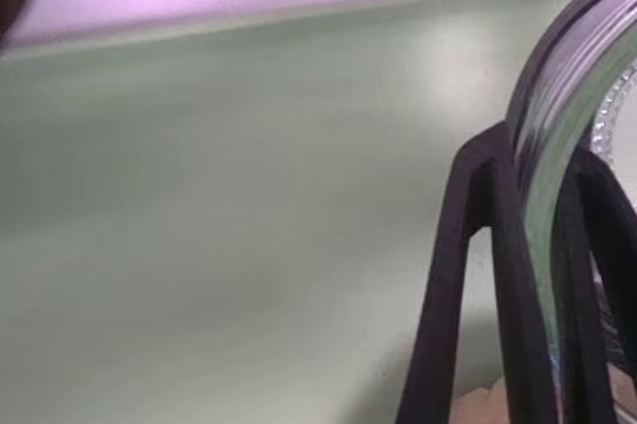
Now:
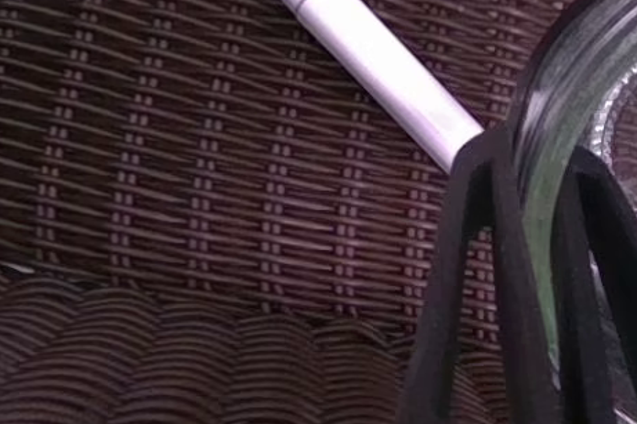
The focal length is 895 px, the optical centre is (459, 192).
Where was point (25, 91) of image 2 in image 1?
out of view
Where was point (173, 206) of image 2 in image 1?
out of view
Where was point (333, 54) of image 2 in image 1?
out of view
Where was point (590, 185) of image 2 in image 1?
on the gripper
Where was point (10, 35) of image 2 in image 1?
out of view
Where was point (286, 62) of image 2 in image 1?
out of view
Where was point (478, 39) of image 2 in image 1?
out of view
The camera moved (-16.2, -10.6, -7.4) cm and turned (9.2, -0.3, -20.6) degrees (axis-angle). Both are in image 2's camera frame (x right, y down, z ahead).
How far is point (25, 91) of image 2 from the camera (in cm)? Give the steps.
Same point in image 1: out of view, so can't triangulate
Depth by eye ≈ 25.2 cm
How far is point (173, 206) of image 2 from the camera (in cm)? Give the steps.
Same point in image 1: out of view, so can't triangulate
Depth by eye ≈ 25.4 cm
